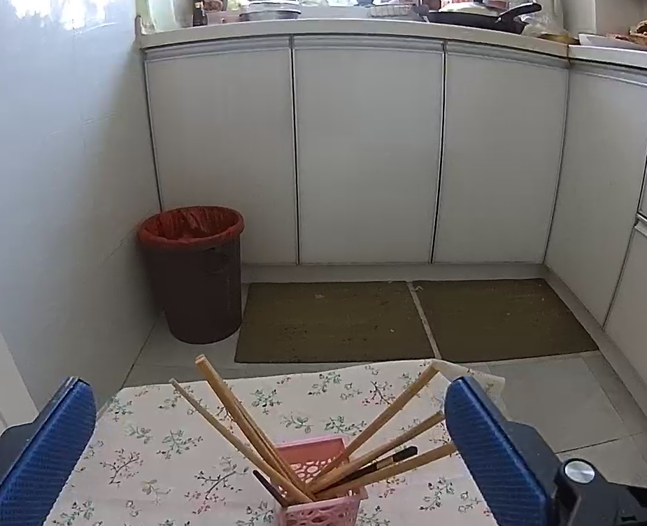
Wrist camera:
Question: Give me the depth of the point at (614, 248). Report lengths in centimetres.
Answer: 91.4 centimetres.

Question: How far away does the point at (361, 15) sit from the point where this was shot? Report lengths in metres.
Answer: 1.417 metres.

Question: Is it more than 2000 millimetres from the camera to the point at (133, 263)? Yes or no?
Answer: No.

